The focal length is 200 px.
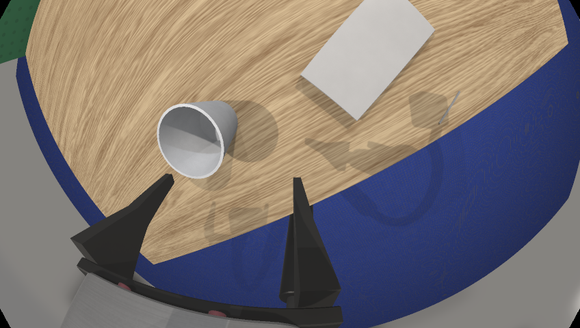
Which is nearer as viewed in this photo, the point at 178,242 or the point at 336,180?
the point at 336,180

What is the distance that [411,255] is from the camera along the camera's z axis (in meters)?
1.757

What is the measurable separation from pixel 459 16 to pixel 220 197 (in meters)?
0.472

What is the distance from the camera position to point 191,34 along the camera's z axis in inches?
8.11

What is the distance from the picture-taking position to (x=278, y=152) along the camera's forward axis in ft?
0.907

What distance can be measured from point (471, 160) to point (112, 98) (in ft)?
6.781

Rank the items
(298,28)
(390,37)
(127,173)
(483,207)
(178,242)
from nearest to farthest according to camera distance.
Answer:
(390,37) → (298,28) → (127,173) → (178,242) → (483,207)

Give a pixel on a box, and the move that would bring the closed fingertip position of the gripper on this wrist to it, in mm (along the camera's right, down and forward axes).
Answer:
(368, 53), offset (123, -131, 71)

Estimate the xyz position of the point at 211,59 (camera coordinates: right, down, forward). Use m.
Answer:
(-0.101, -0.135, 0.222)

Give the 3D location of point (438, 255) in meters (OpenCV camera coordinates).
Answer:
(1.769, 1.094, 1.764)

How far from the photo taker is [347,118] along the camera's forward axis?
0.808 feet

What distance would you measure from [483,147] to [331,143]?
1.791m

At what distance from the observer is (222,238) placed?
0.377m

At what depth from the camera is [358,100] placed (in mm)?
214

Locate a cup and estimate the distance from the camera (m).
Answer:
[196, 137], 0.252 m

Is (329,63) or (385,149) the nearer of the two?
(329,63)

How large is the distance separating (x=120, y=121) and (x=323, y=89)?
35.4cm

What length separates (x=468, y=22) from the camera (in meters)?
0.154

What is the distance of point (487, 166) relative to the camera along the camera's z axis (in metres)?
1.201
